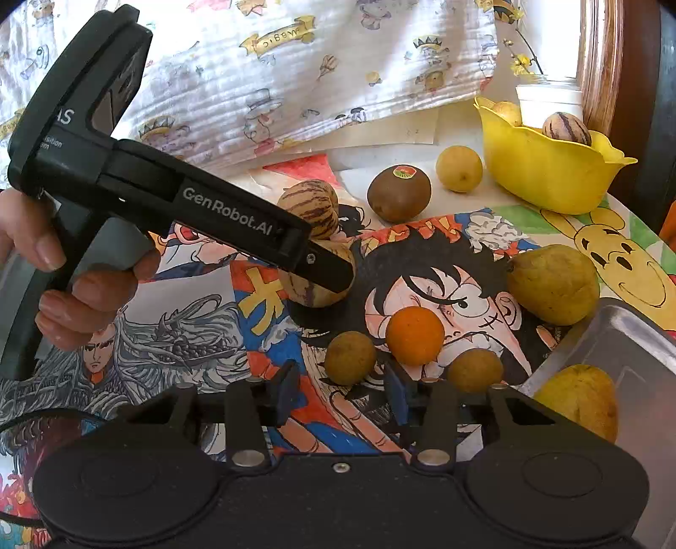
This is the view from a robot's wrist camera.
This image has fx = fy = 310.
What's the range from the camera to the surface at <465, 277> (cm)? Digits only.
22.5

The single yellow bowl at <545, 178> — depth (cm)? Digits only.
26.4

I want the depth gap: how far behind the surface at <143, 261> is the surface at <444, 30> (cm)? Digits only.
13.4

